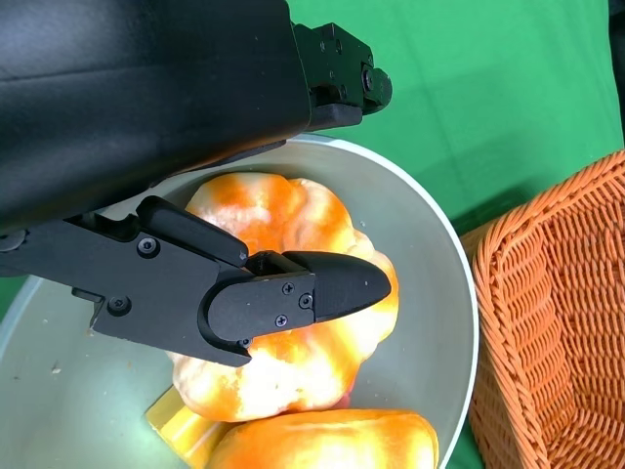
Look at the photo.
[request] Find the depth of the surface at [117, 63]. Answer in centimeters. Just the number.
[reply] 6.3
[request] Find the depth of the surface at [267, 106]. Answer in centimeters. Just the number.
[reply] 8.7
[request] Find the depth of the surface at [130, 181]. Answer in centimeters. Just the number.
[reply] 7.1
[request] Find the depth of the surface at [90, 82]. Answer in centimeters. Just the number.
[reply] 6.1
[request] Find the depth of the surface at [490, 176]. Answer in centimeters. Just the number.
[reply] 32.2
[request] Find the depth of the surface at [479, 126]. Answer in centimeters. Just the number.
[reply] 31.4
